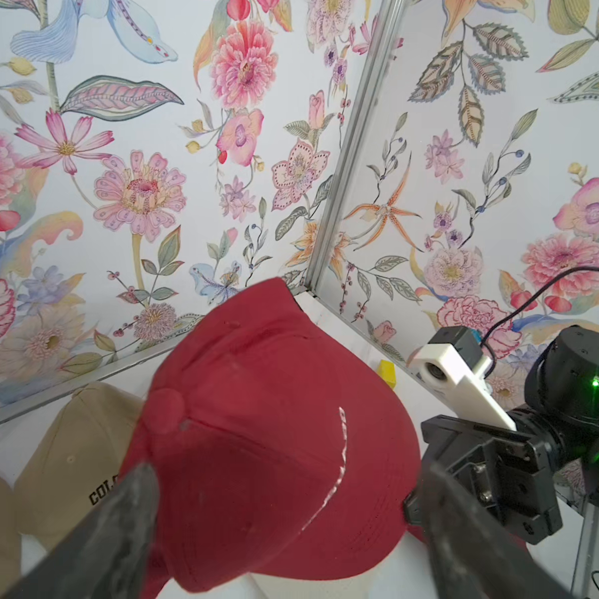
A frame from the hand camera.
In this wrist-cam shot, is the tan cap at pixel <69, 475> on the left or the right side of the fingers?

My answer: left.

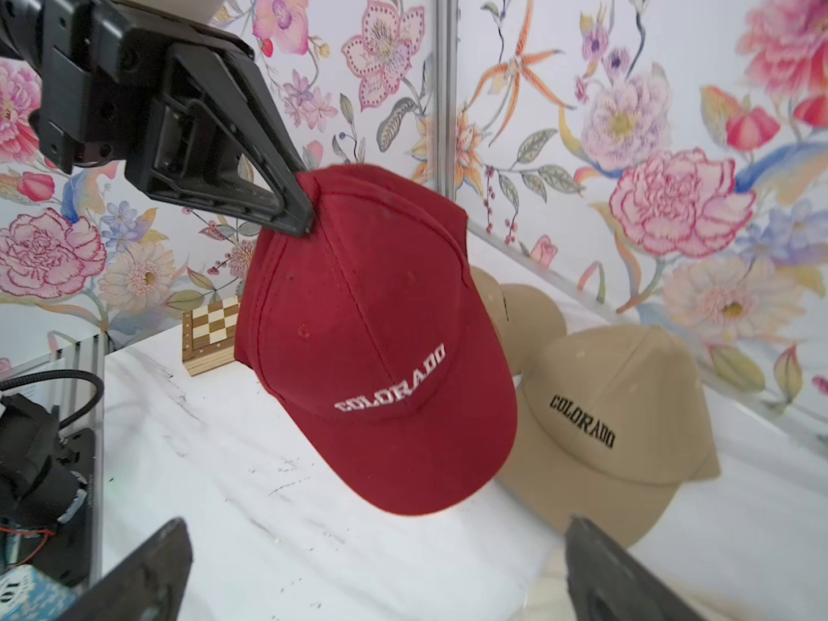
In this wrist-cam shot, is the tan cap at pixel <614, 426> on the left or the right side of the fingers?

My answer: right.

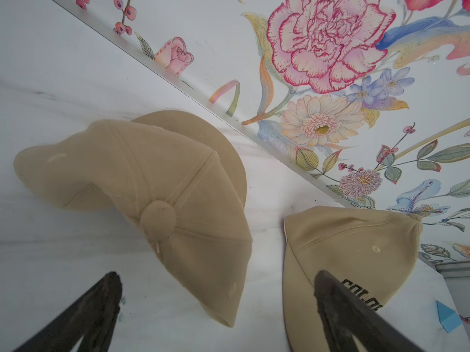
In this wrist-cam shot, is the tan cloth cap at pixel <360, 243> on the left or the right side of the fingers?

My answer: right.

